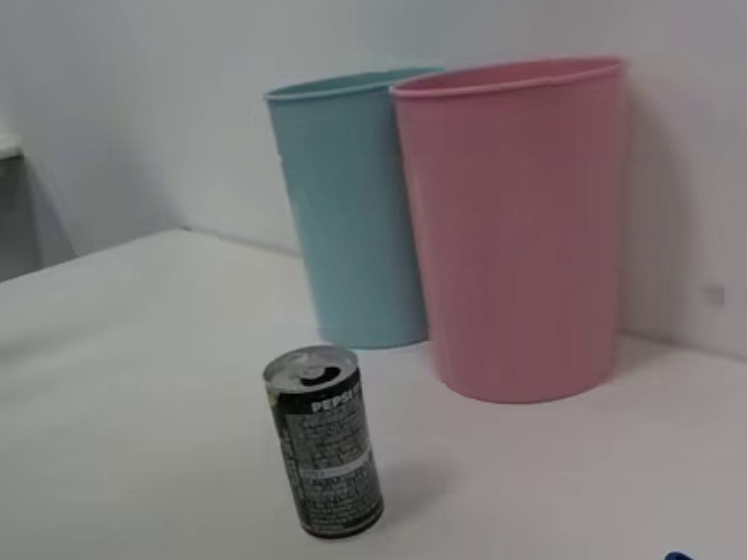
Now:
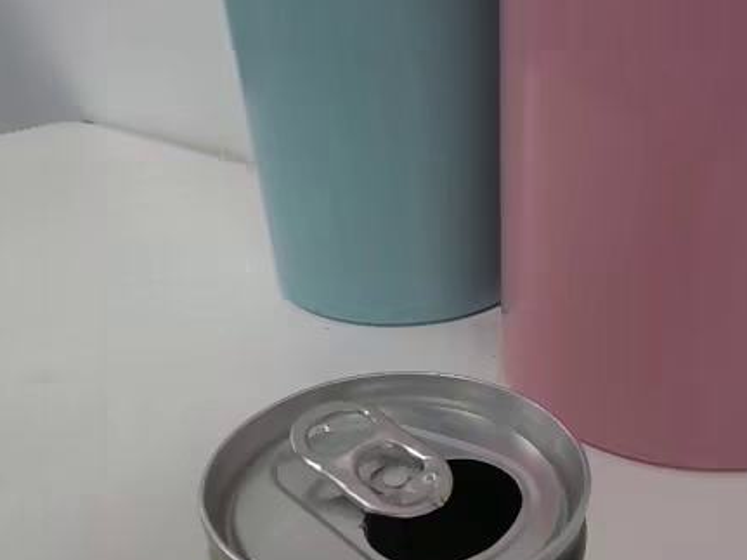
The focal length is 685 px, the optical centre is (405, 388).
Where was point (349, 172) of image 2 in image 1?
[346, 268]
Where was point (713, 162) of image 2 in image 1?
[481, 264]
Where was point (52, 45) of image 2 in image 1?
[160, 178]
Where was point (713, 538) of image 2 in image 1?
[504, 428]
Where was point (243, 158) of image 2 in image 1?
[293, 253]
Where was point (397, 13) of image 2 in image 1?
[365, 194]
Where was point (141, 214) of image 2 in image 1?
[229, 292]
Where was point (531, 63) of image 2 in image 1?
[414, 224]
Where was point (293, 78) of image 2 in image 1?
[317, 224]
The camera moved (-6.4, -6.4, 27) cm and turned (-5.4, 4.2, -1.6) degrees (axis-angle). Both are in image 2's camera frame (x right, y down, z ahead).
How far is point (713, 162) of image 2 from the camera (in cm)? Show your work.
In image 1: (481, 264)
Lens distortion: small
Without the rotation = (481, 264) rotated by (5.4, -4.2, 1.6) degrees = (436, 198)
Parallax in x = 436 - 713 = -277 px
Pixels from centre = 436 - 405 = 31 px
Depth = (focal length * move right - pixels from centre * move ahead) / parallax = (685 * (-6.4) - 31 * 27) / (-277) = (-4384 - 837) / (-277) = -5221 / (-277) = 18.8 cm
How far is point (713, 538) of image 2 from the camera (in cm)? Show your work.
In image 1: (504, 428)
Lens distortion: small
Without the rotation = (504, 428) rotated by (5.4, -4.2, 1.6) degrees = (453, 365)
Parallax in x = 453 - 713 = -260 px
Pixels from centre = 453 - 405 = 48 px
Depth = (focal length * move right - pixels from centre * move ahead) / parallax = (685 * (-6.4) - 48 * 27) / (-260) = (-4384 - 1296) / (-260) = -5680 / (-260) = 21.8 cm
